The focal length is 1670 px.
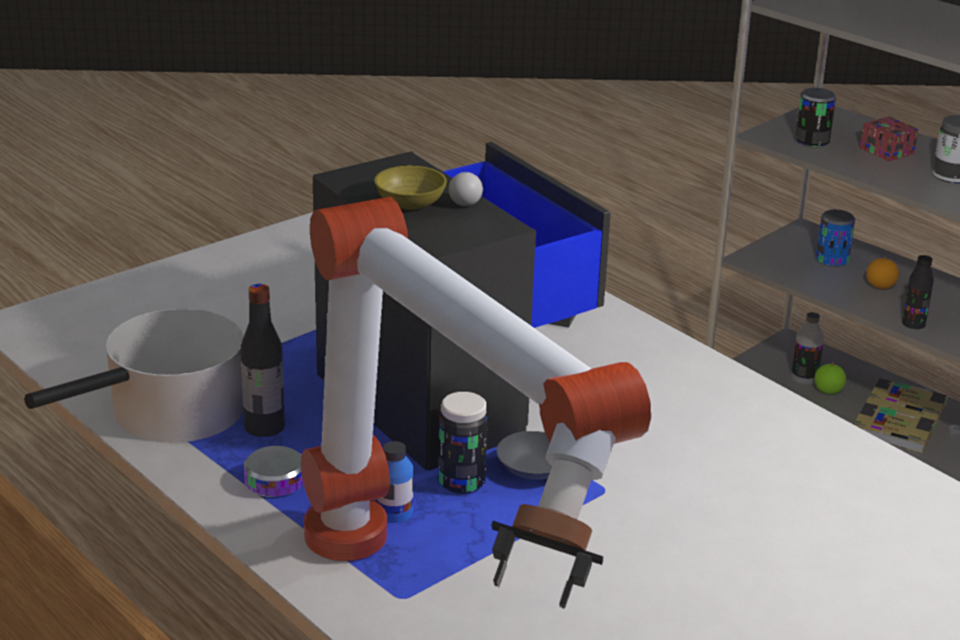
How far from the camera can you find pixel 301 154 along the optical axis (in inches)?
194.54

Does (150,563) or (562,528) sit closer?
(562,528)

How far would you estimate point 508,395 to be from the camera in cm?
242.1

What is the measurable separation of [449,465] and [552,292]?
0.964 feet

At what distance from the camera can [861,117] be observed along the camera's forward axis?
3696 millimetres

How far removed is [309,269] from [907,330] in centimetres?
130.0

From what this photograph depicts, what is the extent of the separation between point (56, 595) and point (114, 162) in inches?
118.49

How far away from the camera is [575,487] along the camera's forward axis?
1.749 metres

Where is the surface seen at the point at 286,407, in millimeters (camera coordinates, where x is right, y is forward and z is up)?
(-293, 2531, -132)

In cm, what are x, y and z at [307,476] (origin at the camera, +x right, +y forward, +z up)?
(-22.6, 219.4, -20.5)

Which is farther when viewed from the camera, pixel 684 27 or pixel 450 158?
pixel 684 27

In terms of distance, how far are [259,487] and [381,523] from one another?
203 millimetres

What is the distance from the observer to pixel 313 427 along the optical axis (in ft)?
8.149

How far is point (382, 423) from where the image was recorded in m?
2.470

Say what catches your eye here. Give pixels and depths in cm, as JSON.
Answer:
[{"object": "bowl", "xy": [525, 454], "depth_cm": 242.6}, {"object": "pot", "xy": [167, 396], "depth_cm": 239.7}]

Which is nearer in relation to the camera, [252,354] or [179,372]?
[252,354]

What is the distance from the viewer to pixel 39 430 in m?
3.604

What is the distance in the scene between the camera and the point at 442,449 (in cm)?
232.1
